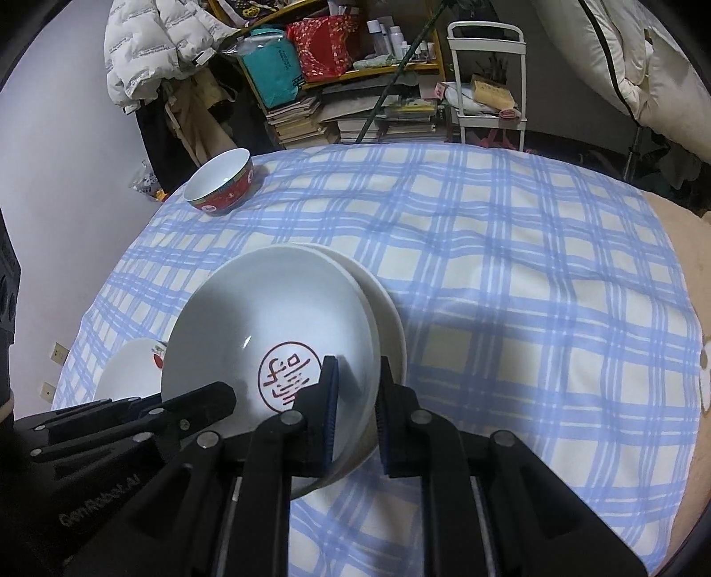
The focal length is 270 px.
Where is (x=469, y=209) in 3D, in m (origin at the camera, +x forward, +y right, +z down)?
(0.225, 0.104, -0.077)

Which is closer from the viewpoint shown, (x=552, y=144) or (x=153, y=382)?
(x=153, y=382)

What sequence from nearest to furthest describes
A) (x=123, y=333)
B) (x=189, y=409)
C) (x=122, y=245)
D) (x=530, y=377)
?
(x=189, y=409) → (x=530, y=377) → (x=123, y=333) → (x=122, y=245)

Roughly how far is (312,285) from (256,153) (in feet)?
3.780

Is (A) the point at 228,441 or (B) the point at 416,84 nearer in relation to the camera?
(A) the point at 228,441

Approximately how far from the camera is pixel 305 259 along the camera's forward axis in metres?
0.127

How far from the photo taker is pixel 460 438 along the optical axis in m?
0.065

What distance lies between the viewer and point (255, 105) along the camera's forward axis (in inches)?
35.19

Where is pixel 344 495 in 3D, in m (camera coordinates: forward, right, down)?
(0.130, -0.006, 0.119)

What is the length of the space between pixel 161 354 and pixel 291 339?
14.3 centimetres

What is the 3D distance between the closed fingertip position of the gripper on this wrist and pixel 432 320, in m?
0.072

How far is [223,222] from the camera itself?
0.318 meters

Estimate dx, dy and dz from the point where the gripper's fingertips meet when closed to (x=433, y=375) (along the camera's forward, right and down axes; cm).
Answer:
(3.0, 4.7, 1.3)

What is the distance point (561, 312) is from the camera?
0.143 meters

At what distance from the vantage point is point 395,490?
0.412ft

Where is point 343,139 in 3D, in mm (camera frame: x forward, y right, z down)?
(933, -45, -600)

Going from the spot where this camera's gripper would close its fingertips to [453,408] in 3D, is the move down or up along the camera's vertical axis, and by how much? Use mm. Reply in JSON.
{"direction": "down", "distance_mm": 31}

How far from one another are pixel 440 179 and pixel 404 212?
65 millimetres

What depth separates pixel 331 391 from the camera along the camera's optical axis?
95 mm

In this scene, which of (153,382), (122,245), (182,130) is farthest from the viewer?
(122,245)

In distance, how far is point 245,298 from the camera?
5.69 inches

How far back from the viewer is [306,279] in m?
0.133

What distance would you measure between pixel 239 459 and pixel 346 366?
0.070 metres

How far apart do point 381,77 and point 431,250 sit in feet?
2.782

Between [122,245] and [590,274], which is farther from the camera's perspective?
[122,245]

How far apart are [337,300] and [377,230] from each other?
0.120 m

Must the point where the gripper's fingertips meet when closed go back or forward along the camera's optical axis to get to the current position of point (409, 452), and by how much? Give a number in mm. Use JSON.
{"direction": "back", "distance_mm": 62}
